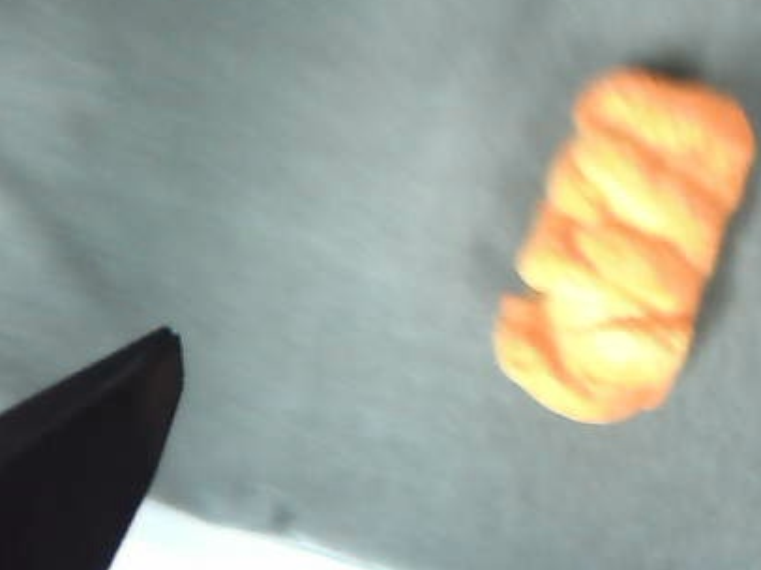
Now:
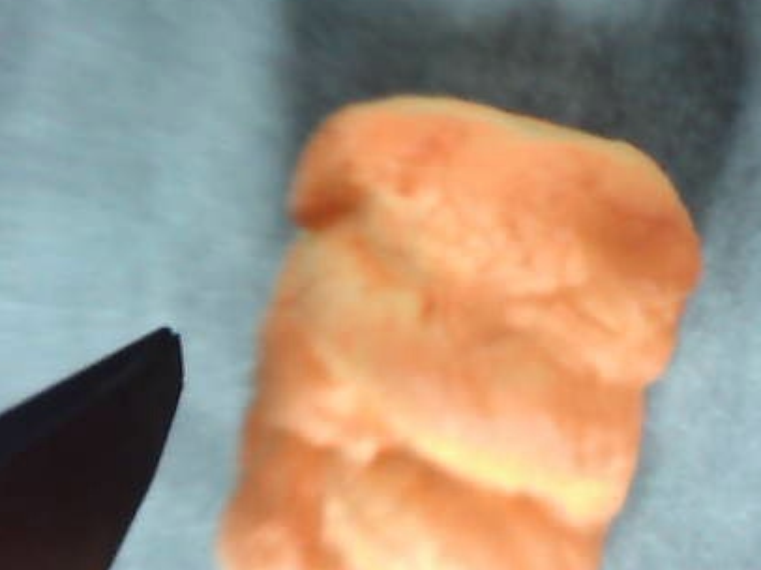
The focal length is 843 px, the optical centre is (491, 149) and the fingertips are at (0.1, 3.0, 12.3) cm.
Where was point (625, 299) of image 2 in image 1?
[720, 156]
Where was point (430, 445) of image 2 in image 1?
[628, 214]
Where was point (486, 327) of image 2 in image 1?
[657, 163]
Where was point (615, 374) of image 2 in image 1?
[713, 189]
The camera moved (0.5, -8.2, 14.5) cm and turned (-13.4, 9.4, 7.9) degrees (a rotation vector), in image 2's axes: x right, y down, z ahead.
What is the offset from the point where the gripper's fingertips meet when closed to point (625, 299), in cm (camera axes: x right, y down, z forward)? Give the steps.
Match in image 1: (720, 156)
Lens distortion: small
With the camera's turn undone = (720, 156) rotated by (13.4, -9.4, -7.9) degrees = (566, -64)
Shift in y = -64 - 299 = -363 px
Pixels from centre = -64 - 149 = -213 px
Depth = (focal length × move down - pixels from centre × move ahead) / shift = (843 × (-8.2) - (-213) × 14.5) / (-363) = (-6912.6 - (-3088.5)) / (-363) = -3824.1 / (-363) = 10.5 cm
Right of the camera = (x - centre x) × depth / focal length = (625 - 491) × 10.5 / 843 = 1.7 cm
Down from the camera = (y - centre y) × depth / focal length = (299 - 149) × 10.5 / 843 = 1.9 cm
From the fingertips = (right, down, depth) - fingertips = (1.7, 1.9, 10.5) - (0.1, 3.0, 12.3) = (1.6, -1.1, -1.8) cm
Between the fingers? maybe
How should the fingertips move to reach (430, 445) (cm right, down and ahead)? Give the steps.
Match in image 1: (628, 214)
Lens distortion: small
With the camera's turn undone = (628, 214) rotated by (13.4, -9.4, -7.9) degrees = (483, 6)
Shift in y = 6 - 445 = -439 px
Pixels from centre = 6 - 149 = -143 px
Depth = (focal length × move down - pixels from centre × move ahead) / shift = (843 × (-8.2) - (-143) × 14.5) / (-439) = (-6912.6 - (-2073.5)) / (-439) = -4839.1 / (-439) = 11.0 cm
Right of the camera = (x - centre x) × depth / focal length = (430 - 491) × 11.0 / 843 = -0.8 cm
Down from the camera = (y - centre y) × depth / focal length = (445 - 149) × 11.0 / 843 = 3.9 cm
From the fingertips = (right, down, depth) - fingertips = (-0.8, 3.9, 11.0) - (0.1, 3.0, 12.3) = (-0.9, 0.9, -1.3) cm
Between the fingers? yes
